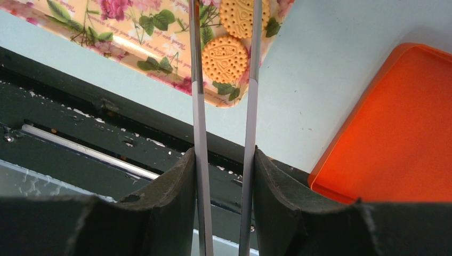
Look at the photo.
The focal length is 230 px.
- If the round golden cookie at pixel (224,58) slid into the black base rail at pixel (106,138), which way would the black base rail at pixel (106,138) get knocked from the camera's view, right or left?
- left
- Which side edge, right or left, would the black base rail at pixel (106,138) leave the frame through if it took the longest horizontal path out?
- right
